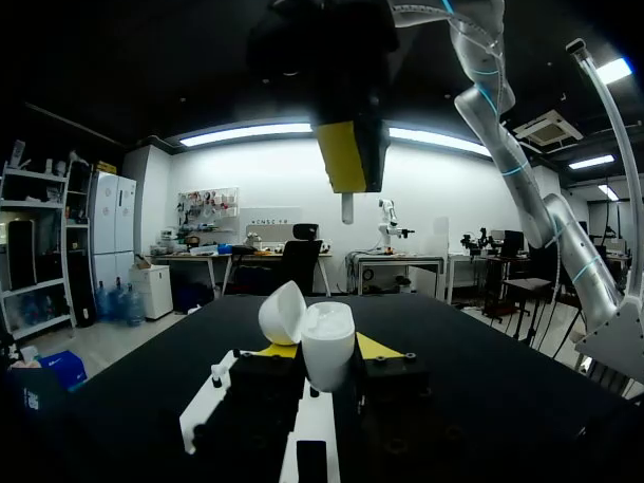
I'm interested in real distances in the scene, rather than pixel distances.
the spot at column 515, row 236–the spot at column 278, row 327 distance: 442 cm
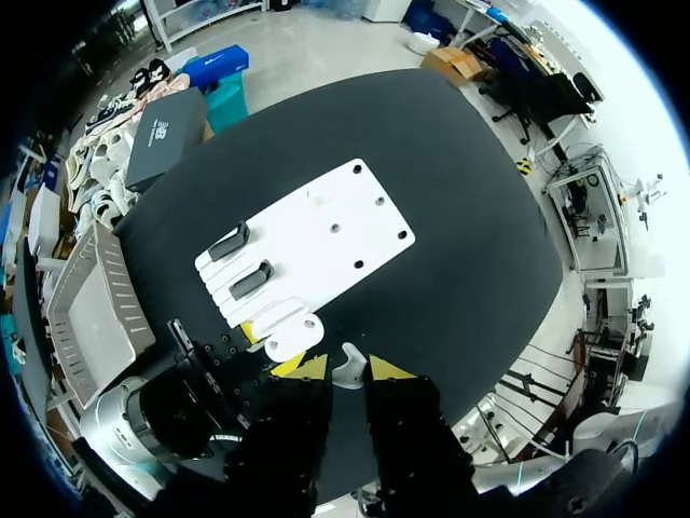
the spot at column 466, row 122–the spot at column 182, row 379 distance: 64 cm
